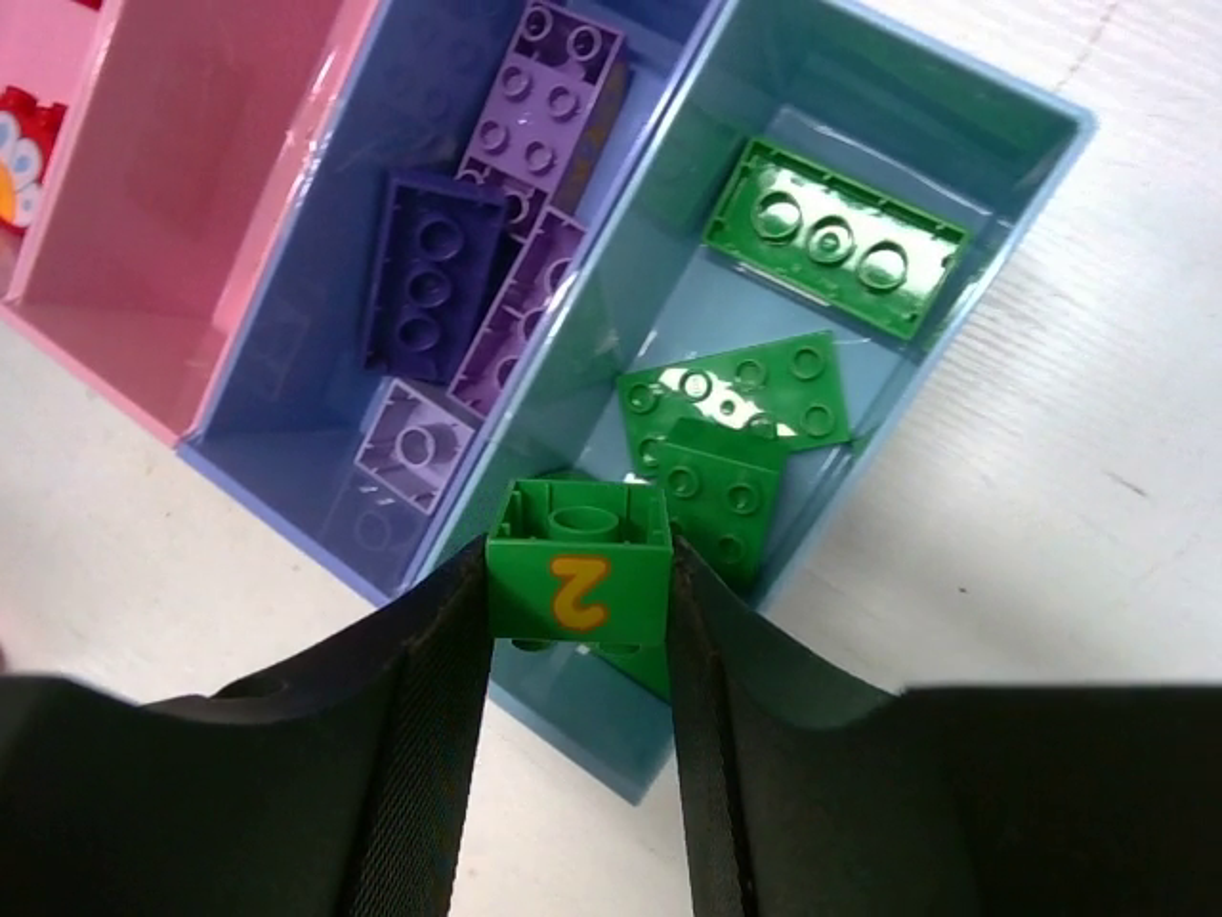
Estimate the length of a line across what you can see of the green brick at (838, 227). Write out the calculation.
Real size ≈ 3.3 cm
Opposite edges: (807, 296), (859, 181)
Size in pixels = √((859 − 807)² + (296 − 181)²) = 126 px
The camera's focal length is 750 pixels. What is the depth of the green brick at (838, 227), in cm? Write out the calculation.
Distance = focal length × real size ÷ size in pixels = 750 × 3.3 ÷ 126 = 19.6 cm
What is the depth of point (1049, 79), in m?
0.198
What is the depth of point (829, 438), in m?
0.205
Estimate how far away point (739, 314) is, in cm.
22.2
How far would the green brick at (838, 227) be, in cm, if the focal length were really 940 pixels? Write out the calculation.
Distance = focal length × real size ÷ size in pixels = 940 × 3.3 ÷ 126 = 24.6 cm
